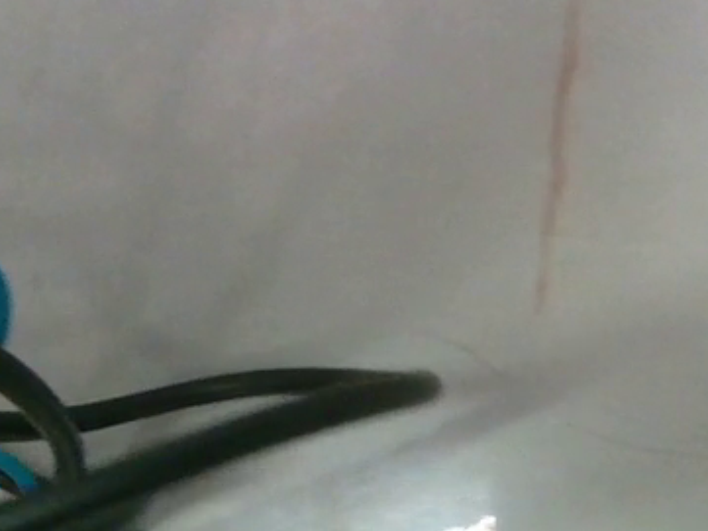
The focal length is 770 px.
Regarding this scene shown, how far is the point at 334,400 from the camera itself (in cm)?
8.8

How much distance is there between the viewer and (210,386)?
0.095 meters

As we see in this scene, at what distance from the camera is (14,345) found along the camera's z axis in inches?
3.97

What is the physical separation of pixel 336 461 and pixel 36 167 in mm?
50

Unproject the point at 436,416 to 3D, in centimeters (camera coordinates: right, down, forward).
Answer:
(1.0, 1.8, 9.2)

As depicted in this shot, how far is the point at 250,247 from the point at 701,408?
0.182 ft

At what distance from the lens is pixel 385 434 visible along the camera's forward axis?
0.307 ft

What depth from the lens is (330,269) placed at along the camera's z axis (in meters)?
0.090

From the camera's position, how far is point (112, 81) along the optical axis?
9.0 cm

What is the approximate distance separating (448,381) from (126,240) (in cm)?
4.1

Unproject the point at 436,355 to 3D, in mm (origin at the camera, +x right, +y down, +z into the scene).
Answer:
(10, 11, 90)

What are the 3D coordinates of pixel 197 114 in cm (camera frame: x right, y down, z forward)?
(-1.7, -1.7, 8.8)

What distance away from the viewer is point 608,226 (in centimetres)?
8.2

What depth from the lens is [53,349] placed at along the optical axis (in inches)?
3.93

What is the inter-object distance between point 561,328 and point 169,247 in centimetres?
4.7

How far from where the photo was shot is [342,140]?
86 millimetres

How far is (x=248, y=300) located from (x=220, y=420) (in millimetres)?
16

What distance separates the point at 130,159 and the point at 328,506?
0.048 metres
